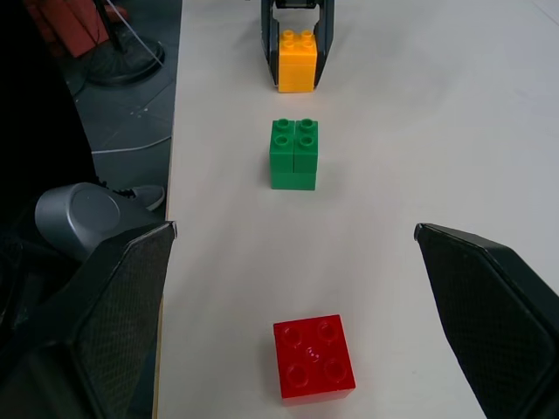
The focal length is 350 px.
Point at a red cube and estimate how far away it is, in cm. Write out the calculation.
Pixel: (313, 355)
Edge pixels: (277, 363), (348, 353)
Size in pixels = √((348 - 277)² + (363 - 353)²) = 72 px
Real size ≈ 3.0 cm
Depth = focal length · real size / size in pixels = 350 · 3.0 / 72 = 14.6 cm
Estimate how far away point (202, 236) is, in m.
0.225
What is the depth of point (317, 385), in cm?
14.0
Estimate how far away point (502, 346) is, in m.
0.065
